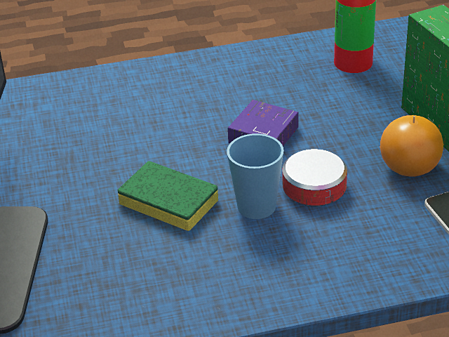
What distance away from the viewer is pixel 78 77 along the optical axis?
64.24 inches

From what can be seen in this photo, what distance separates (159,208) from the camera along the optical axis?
1.343m

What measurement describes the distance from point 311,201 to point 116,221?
0.255m

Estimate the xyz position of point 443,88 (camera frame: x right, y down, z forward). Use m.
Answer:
(0.294, -0.108, 1.411)

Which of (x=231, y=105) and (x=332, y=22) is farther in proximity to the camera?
(x=332, y=22)

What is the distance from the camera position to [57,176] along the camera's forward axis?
56.66 inches

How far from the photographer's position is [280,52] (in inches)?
65.58

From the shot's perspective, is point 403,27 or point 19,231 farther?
point 403,27

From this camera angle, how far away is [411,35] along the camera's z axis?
1445 mm

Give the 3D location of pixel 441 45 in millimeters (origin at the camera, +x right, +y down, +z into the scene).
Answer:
(287, -162, 1382)

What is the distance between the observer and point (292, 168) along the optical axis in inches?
54.15

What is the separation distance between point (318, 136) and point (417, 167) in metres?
0.174

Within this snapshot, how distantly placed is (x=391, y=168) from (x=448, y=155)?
102 mm

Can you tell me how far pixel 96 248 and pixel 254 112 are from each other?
1.053 feet

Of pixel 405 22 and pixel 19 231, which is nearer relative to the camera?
pixel 19 231

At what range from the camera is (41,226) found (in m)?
1.343

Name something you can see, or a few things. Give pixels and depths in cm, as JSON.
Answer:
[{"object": "sponge", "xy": [168, 195], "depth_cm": 135.8}, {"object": "can", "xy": [314, 177], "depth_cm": 135.9}]

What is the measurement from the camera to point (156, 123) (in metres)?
1.527
